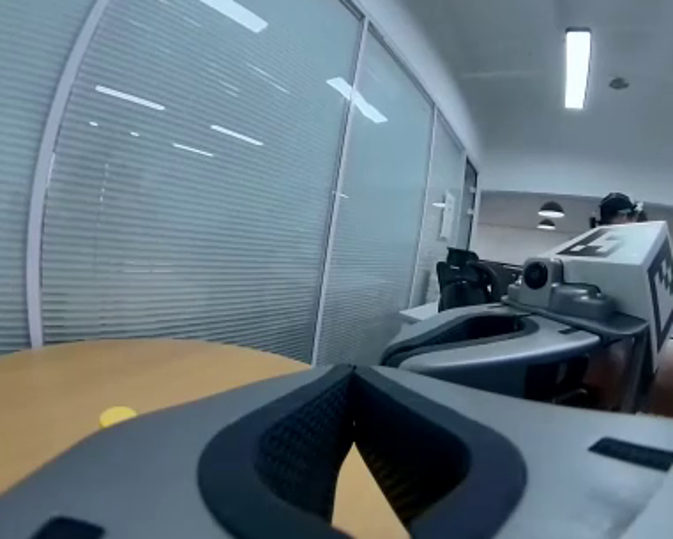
Tell me the distance from the camera to point x=514, y=140. I need it in metres. No need to be exact. Leave out the unit.
Answer: 3.1
What's the range from the camera to point x=322, y=239 (metres)? No need to be exact. Leave out the unit.
Answer: 1.3
please estimate depth for point x=449, y=149
I need it in metres. No need to be exact. Leave out the unit.
Answer: 2.4
Say the depth of point x=304, y=350. I need it in metres. No need to be exact. Leave out the unit.
Answer: 1.3
